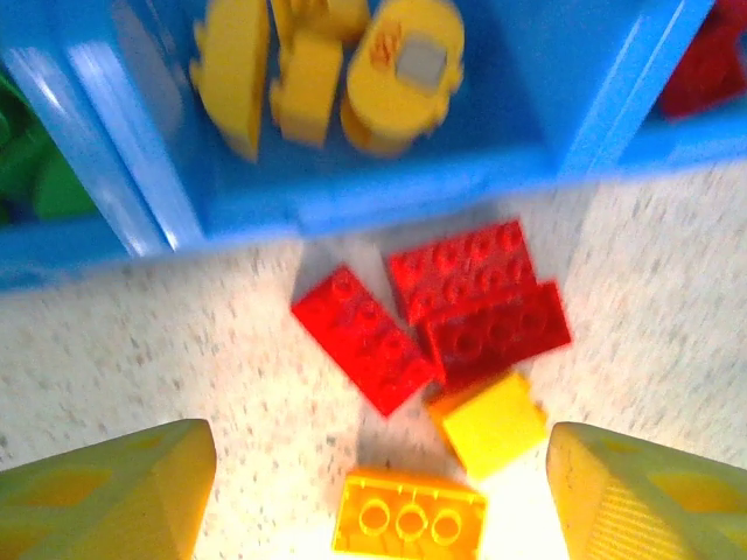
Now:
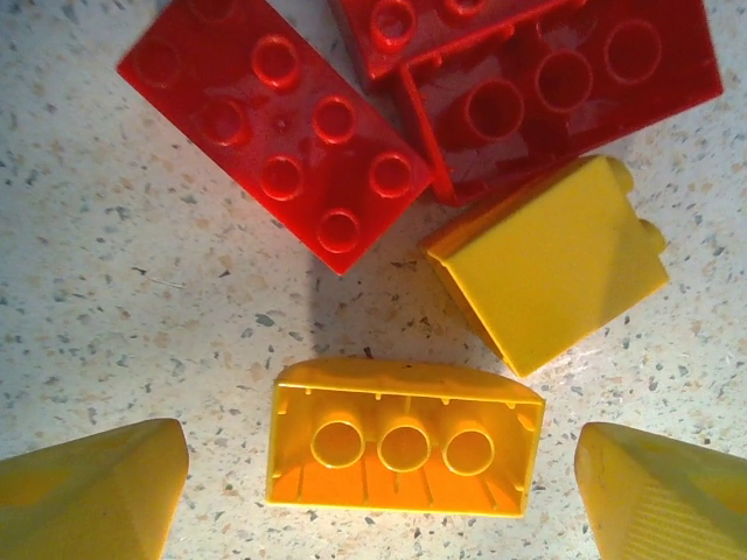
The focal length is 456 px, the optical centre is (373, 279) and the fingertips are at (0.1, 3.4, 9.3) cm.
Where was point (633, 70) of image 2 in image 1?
[532, 330]
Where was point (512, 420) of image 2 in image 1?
[471, 511]
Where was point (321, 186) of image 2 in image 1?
[381, 374]
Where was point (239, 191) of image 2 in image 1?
[328, 368]
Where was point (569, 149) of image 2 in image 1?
[501, 363]
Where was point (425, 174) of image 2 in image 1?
[433, 371]
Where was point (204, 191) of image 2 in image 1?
[309, 366]
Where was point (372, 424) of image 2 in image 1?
[394, 508]
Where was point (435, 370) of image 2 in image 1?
[428, 478]
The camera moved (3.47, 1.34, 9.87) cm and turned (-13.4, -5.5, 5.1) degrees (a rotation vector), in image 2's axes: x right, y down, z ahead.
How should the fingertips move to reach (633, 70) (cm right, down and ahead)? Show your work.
Match in image 1: (532, 330)
Lens distortion: small
Without the rotation = (532, 330) rotated by (13.4, 5.5, -5.1) degrees = (583, 206)
Shift in y = 206 − 70 = 136 px
Pixels from centre = 206 − 279 = -73 px
Depth = (focal length × move down − pixels from centre × move ahead) ÷ shift = (456 × 1.34 − (-73) × 9.87) ÷ 136 = (611.04 − (-720.51)) ÷ 136 = 1331.55 ÷ 136 = 9.8 cm
Right of the camera = (x − centre x) × depth ÷ focal length = (633 − 373) × 9.8 ÷ 456 = 5.6 cm
Down from the camera = (y − centre y) × depth ÷ focal length = (70 − 279) × 9.8 ÷ 456 = -4.5 cm
From the fingertips = (right, down, depth) − fingertips = (5.6, -4.5, 9.8) − (0.1, 3.4, 9.3) = (5.5, -7.9, 0.5) cm
If I closed now, would that point be between the fingertips? no
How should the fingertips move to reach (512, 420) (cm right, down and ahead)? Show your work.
Match in image 1: (471, 511)
Lens distortion: small
Without the rotation = (471, 511) rotated by (13.4, 5.5, -5.1) degrees = (523, 383)
Shift in y = 383 − 420 = -37 px
Pixels from centre = 383 − 279 = 104 px
Depth = (focal length × move down − pixels from centre × move ahead) ÷ shift = (456 × 1.34 − 104 × 9.87) ÷ (-37) = (611.04 − 1026.48) ÷ (-37) = -415.44 ÷ (-37) = 11.2 cm
Right of the camera = (x − centre x) × depth ÷ focal length = (512 − 373) × 11.2 ÷ 456 = 3.4 cm
Down from the camera = (y − centre y) × depth ÷ focal length = (420 − 279) × 11.2 ÷ 456 = 3.5 cm
From the fingertips = (right, down, depth) − fingertips = (3.4, 3.5, 11.2) − (0.1, 3.4, 9.3) = (3.3, 0.1, 1.9) cm
If I closed now, would that point be between the fingertips? no
